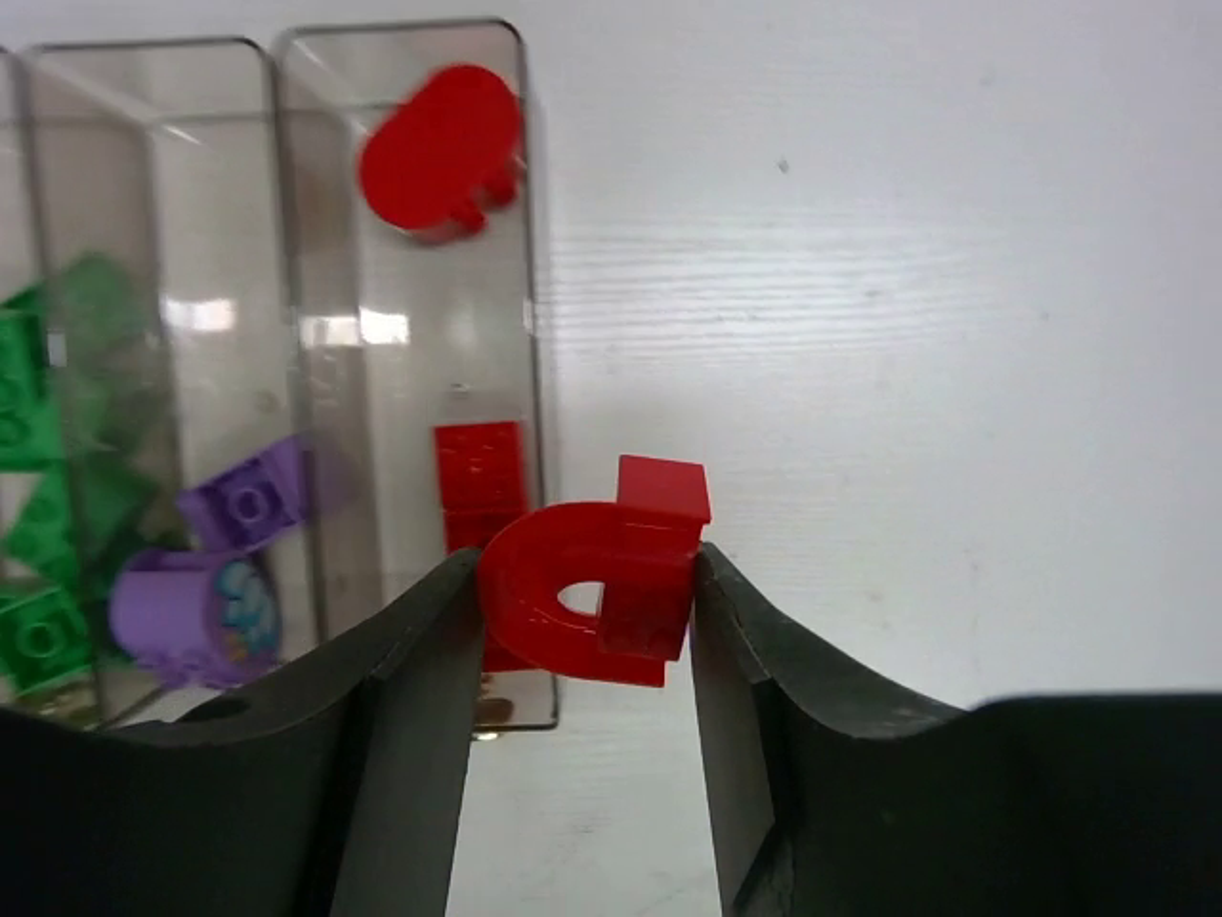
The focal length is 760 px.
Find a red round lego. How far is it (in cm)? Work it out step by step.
Pixel: (440, 163)
Edge pixels: (384, 220), (514, 97)
Apparent size = √((514 − 384)² + (220 − 97)²) = 179 px
Physical size ≈ 6.1 cm
Depth = focal length × physical size / apparent size = 760 × 6.1 / 179 = 25.9 cm
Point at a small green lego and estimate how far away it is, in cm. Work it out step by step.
Pixel: (44, 631)
Edge pixels: (27, 592), (57, 681)
Apparent size = √((57 − 27)² + (681 − 592)²) = 94 px
Physical size ≈ 3.5 cm
Depth = focal length × physical size / apparent size = 760 × 3.5 / 94 = 28.3 cm
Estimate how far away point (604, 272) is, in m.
0.293
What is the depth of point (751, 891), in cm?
8.1
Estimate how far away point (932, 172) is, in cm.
28.6
